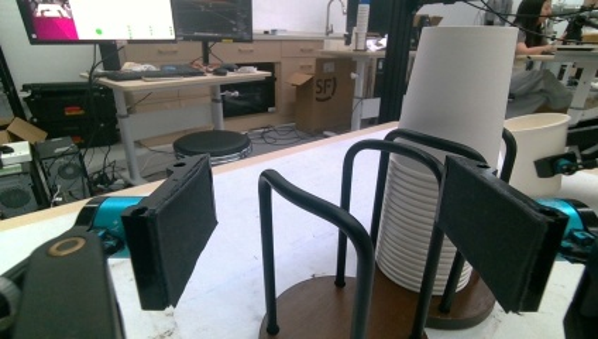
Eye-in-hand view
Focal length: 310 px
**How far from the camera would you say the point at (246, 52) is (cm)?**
265.9 centimetres

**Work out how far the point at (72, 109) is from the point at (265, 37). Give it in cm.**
163.7 centimetres

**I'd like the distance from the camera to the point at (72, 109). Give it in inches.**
89.5 inches

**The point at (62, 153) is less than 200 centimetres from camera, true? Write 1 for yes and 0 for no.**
1

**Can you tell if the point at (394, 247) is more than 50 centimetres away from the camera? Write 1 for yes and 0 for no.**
0

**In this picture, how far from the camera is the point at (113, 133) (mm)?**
2326 millimetres

